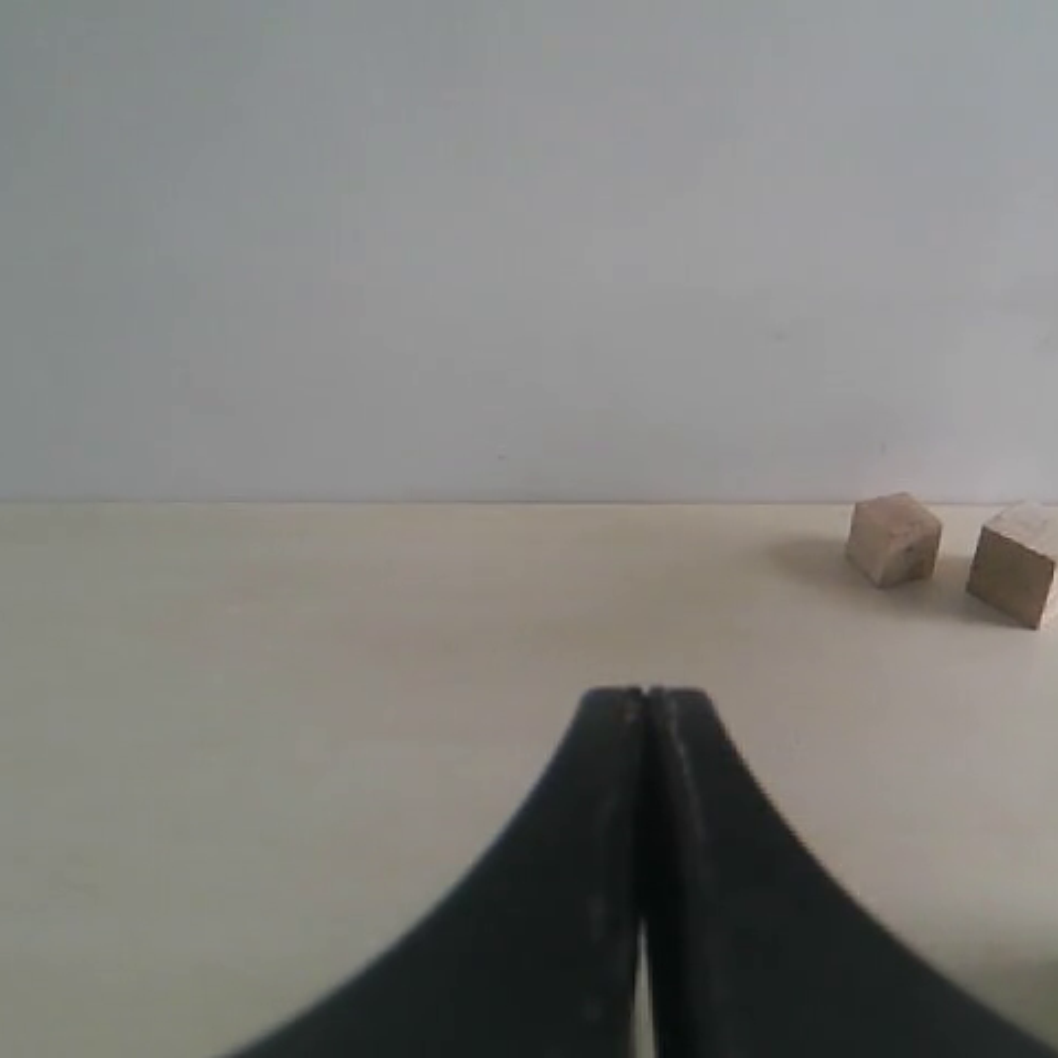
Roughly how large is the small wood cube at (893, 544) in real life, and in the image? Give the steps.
Physical size ≈ 5.6 cm
Edges: (893, 494), (893, 585)
Size in the image = 585 - 494 = 91 px
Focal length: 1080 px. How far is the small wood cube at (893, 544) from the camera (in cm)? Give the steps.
Depth = focal length * physical size / size in the image = 1080 * 5.6 / 91 = 66.5 cm
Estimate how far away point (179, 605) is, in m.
0.621
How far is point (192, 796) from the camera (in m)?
0.503
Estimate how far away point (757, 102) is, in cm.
59.8
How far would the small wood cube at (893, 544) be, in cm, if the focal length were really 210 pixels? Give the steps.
Depth = focal length * physical size / size in the image = 210 * 5.6 / 91 = 12.9 cm
